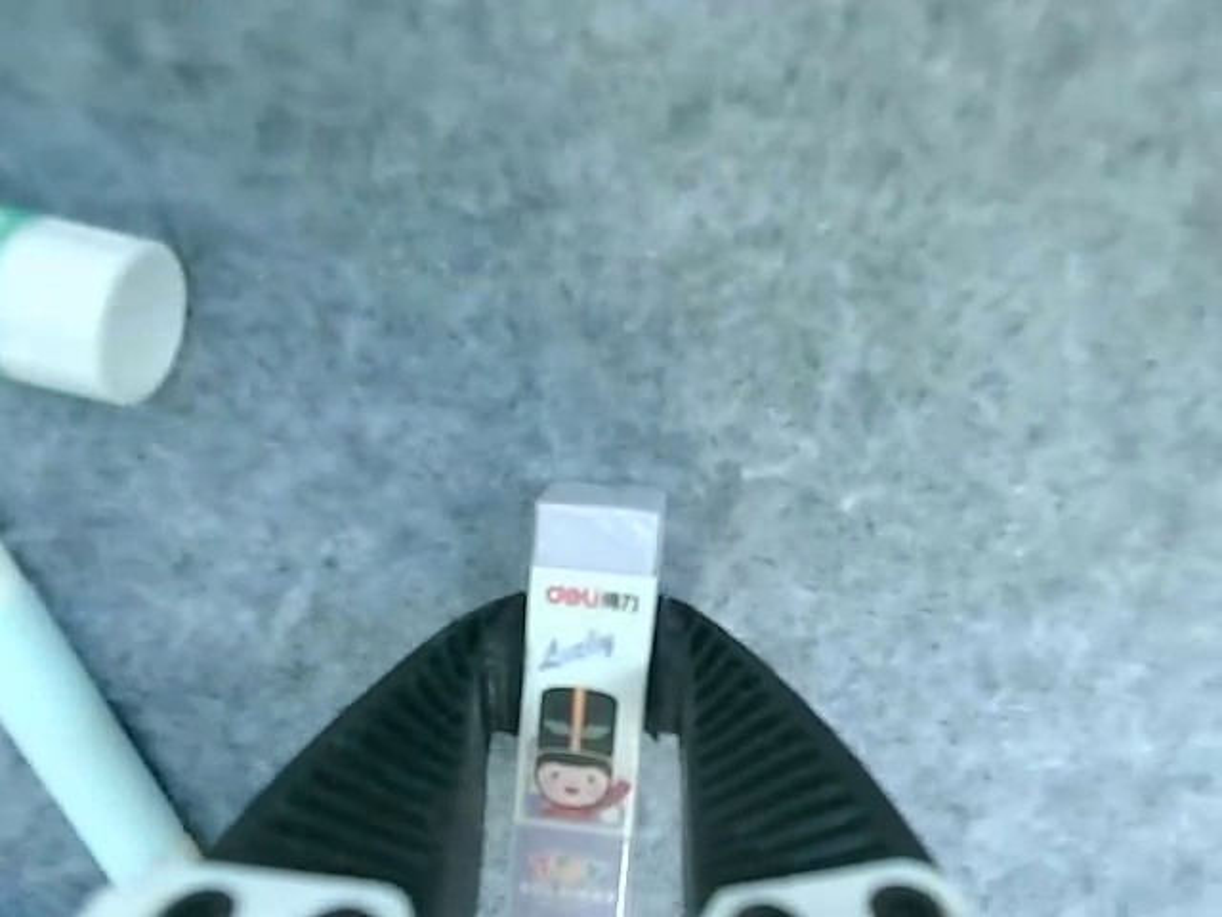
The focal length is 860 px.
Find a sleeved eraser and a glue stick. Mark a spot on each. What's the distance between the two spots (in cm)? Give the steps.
Sleeved eraser: at (594, 554), depth ≈ 10.7 cm
Glue stick: at (86, 306), depth ≈ 10.1 cm
Offset in the image plane ≈ 6.6 cm
Depth offset = 10.7 - 10.1 = 0.6 cm
Total distance = √(offset in the image plane² + depth offset²) = √(6.6² + 0.6²) = 6.6 cm
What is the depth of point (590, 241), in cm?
11.2
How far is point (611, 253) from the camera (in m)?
0.11
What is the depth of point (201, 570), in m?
0.13
